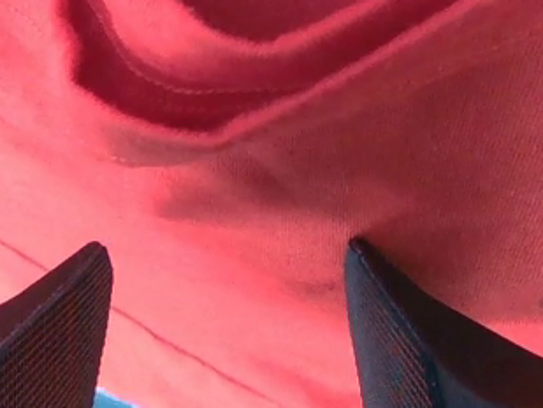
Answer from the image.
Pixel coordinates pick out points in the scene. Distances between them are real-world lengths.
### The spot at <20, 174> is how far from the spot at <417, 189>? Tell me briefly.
Around 100 mm, point to point.

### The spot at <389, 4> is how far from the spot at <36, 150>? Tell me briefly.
Around 96 mm, point to point.

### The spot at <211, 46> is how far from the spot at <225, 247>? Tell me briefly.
Around 59 mm, point to point.

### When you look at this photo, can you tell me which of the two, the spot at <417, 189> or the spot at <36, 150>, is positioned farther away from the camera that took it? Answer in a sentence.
The spot at <36, 150> is further.

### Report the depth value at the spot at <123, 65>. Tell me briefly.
Roughly 129 mm.

